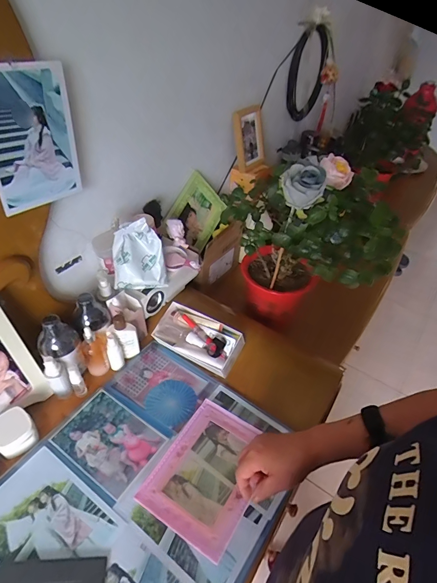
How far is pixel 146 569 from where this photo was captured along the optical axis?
505mm

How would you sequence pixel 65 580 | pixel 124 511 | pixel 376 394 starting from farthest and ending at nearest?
1. pixel 376 394
2. pixel 124 511
3. pixel 65 580

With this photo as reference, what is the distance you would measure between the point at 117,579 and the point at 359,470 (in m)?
0.428

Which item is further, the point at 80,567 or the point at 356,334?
the point at 356,334

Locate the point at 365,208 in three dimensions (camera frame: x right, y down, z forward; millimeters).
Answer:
(271, -153, 648)

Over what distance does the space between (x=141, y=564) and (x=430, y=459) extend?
0.470m

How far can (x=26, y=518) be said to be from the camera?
0.544 metres

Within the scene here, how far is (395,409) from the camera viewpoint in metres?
0.448

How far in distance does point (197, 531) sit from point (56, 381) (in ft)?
1.170

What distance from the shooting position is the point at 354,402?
1.530 metres

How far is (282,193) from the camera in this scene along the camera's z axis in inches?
23.21

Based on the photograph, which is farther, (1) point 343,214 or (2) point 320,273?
(2) point 320,273

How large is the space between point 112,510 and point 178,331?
348 mm

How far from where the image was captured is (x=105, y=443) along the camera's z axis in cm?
63.3

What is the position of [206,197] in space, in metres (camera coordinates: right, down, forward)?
(-0.034, -0.274, 1.025)

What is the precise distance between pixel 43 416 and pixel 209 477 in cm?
37.2

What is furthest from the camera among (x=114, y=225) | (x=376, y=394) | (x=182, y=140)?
(x=376, y=394)

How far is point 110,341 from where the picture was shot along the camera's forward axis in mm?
706

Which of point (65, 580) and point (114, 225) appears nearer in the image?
point (65, 580)

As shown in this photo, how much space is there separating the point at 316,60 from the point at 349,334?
1177mm

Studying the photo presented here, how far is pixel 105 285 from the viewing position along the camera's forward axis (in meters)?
0.741

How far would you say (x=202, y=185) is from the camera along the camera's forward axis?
1000 mm

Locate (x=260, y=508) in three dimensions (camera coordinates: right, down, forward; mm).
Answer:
(68, 349, 565)
